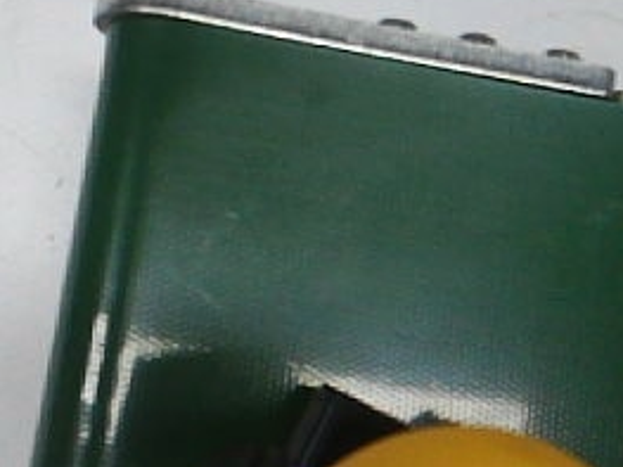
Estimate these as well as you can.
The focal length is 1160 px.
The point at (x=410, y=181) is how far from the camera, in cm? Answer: 17.9 cm from the camera.
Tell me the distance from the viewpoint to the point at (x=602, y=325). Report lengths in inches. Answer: It's 7.0 in away.
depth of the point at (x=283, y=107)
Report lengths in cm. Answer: Estimated at 17.9 cm.
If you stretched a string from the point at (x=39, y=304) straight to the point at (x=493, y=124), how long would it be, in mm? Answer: approx 107 mm
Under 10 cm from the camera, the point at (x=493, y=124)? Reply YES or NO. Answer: NO
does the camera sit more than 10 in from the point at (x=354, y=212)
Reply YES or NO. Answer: NO
